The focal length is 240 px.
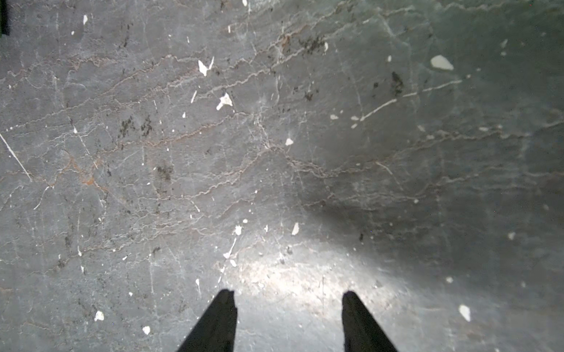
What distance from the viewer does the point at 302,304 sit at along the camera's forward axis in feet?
0.457

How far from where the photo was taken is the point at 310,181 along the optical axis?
0.422 feet

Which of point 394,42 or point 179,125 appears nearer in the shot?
point 394,42

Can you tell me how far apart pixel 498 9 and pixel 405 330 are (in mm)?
138

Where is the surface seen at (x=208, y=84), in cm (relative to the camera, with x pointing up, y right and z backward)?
(5.1, -4.3, -14.4)

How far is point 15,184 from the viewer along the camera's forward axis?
231 millimetres

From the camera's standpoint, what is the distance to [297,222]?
0.134m

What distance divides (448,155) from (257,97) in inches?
3.83

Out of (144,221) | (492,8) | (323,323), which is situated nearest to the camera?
(492,8)

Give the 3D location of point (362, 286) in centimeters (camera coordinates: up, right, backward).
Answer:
(-5.2, 4.1, -12.6)

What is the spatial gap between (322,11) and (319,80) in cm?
3.1

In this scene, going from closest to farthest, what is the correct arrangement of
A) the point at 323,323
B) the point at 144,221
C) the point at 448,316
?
the point at 448,316
the point at 323,323
the point at 144,221

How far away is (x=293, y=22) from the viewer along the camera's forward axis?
0.121 meters

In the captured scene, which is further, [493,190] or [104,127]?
[104,127]

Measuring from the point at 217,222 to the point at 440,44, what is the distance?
0.472 ft

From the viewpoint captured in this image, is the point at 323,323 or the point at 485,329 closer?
the point at 485,329

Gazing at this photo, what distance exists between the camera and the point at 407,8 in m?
0.103

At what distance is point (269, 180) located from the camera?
0.137m

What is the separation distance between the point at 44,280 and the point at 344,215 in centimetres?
27.4

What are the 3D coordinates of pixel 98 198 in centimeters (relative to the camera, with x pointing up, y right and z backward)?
(-1.6, -13.9, -19.0)

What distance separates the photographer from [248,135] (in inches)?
5.45

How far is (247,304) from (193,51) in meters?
0.146

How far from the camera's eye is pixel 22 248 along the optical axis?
0.238 metres
